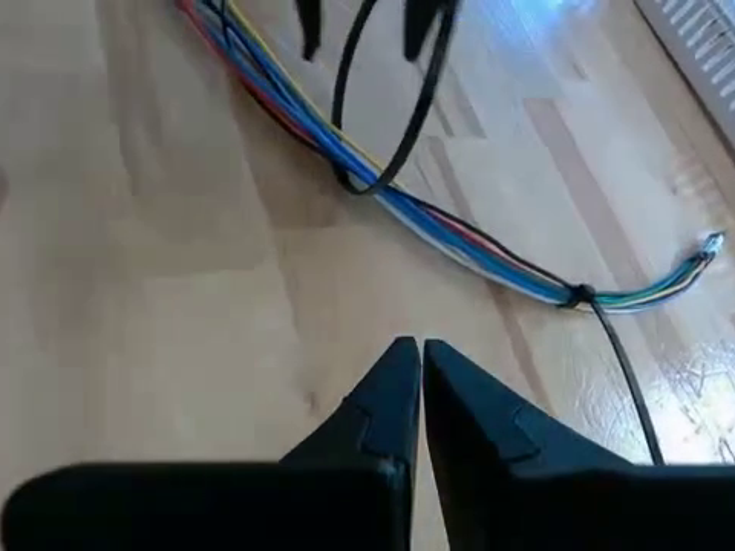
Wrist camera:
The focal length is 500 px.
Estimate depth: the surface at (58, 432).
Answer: 12.8 cm
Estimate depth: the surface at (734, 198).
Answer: 36.7 cm
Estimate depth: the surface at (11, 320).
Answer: 13.4 cm
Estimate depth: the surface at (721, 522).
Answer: 3.5 cm
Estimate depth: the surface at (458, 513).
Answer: 7.7 cm
